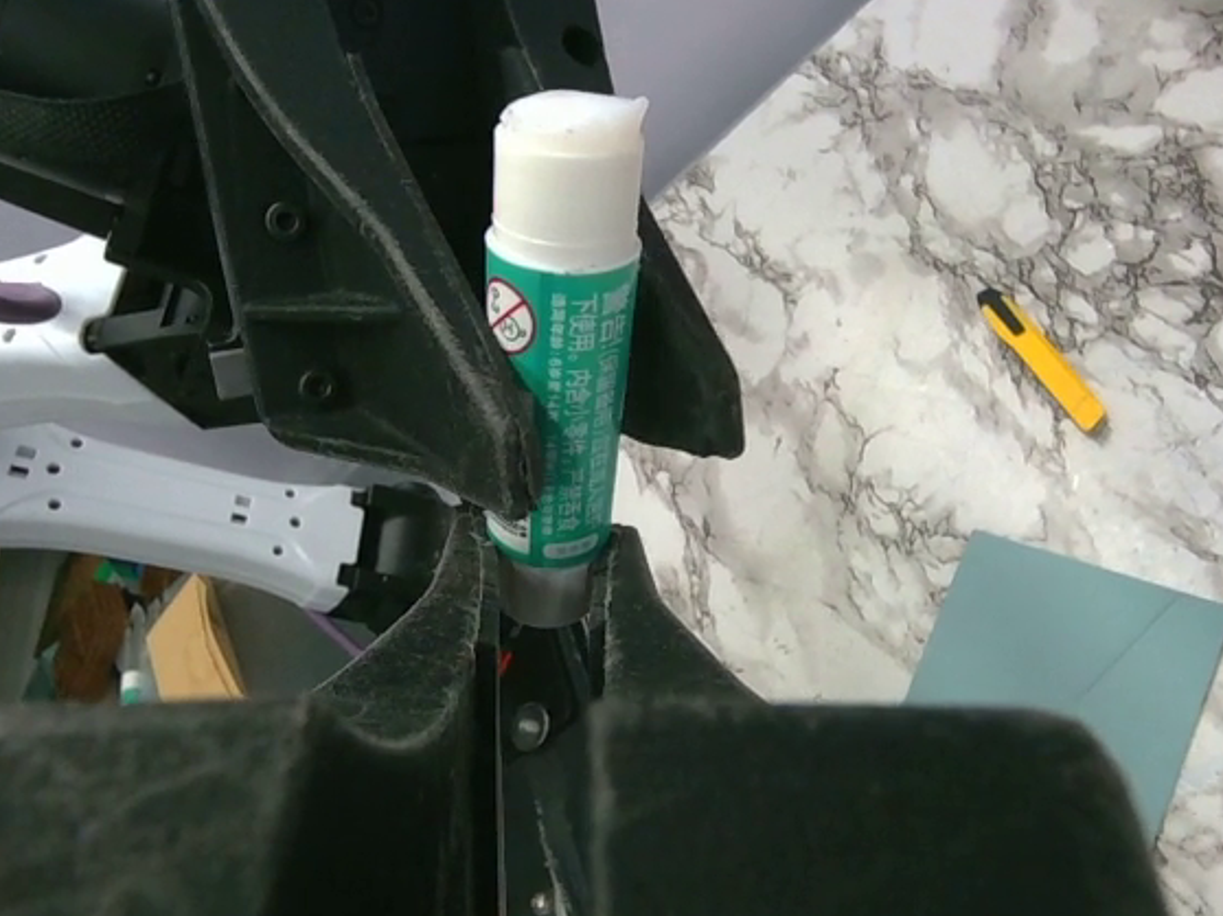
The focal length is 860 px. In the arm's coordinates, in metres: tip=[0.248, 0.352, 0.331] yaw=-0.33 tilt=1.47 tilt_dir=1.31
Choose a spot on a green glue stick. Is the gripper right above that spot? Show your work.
Green glue stick: at (566, 172)
Where the gripper would land: (566, 541)
Gap right in the picture ≈ 0.045 m
Gap up in the picture ≈ 0.009 m
Picture right, in the arm's axes = (cos(yaw), sin(yaw)) = (cos(-0.33), sin(-0.33)) = (0.946, -0.324)
Picture up, in the arm's axes = (-sin(yaw), cos(yaw)) = (0.324, 0.946)
Move = gap right · picture right + gap up · picture up = 0.045 · (0.946, -0.324) + 0.009 · (0.324, 0.946) = (0.045, -0.006) m
Target = tip + move = (0.248, 0.352) + (0.045, -0.006) = (0.293, 0.346) m
Distance to move = √(0.045² + (-0.006)²) = 0.045 m
Lined up (within 0.02 m)? 0.045 ≥ 0.02, so no
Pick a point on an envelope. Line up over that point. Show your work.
Envelope: at (1039, 630)
Where the gripper would land: (566, 541)
Gap right in the picture ≈ 0.017 m
Gap up in the picture ≈ 0.067 m (measured in the arm's xy plane; from this camera angle, the point appears below the landing spot)
Picture right, in the arm's axes = (cos(yaw), sin(yaw)) = (cos(-0.33), sin(-0.33)) = (0.946, -0.324)
Picture up, in the arm's axes = (-sin(yaw), cos(yaw)) = (0.324, 0.946)
Move = gap right · picture right + gap up · picture up = 0.017 · (0.946, -0.324) + 0.067 · (0.324, 0.946) = (0.038, 0.058) m
Target = tip + move = (0.248, 0.352) + (0.038, 0.058) = (0.286, 0.410) m
Distance to move = √(0.038² + 0.058²) = 0.069 m
Lined up already (within 0.02 m)? 0.069 ≥ 0.02, so no
